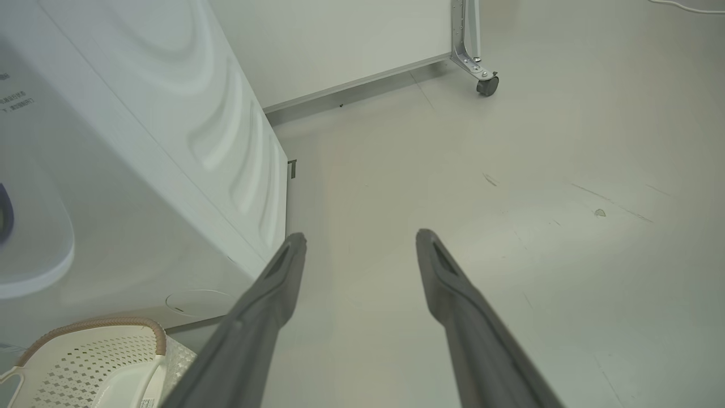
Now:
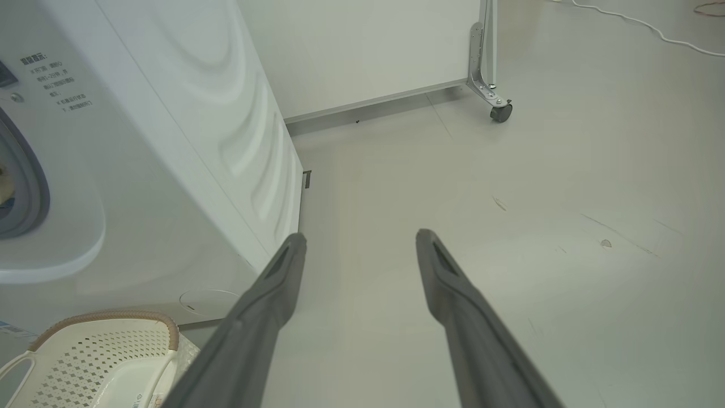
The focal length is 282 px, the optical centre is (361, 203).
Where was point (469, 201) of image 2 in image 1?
[459, 179]
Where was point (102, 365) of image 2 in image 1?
[95, 374]
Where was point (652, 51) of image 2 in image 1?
[638, 13]
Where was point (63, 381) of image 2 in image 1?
[56, 393]
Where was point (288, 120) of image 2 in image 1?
[267, 109]
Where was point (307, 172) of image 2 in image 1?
[292, 162]
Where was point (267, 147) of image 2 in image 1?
[244, 138]
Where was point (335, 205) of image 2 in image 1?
[322, 194]
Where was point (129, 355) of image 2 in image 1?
[122, 361]
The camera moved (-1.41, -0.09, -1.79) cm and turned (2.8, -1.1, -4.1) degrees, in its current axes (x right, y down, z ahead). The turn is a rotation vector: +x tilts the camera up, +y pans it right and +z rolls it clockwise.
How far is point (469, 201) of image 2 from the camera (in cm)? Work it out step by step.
In image 1: (459, 179)
Lens distortion: small
Without the rotation = (459, 179) rotated by (-2.8, 1.1, 4.1) degrees = (466, 200)
Shift in x = 466 - 469 = -3 px, too small to triangulate
Depth ≈ 63.6 cm
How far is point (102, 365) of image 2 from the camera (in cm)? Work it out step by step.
In image 1: (95, 374)
Lens distortion: too large to triangulate
Depth ≈ 48.5 cm
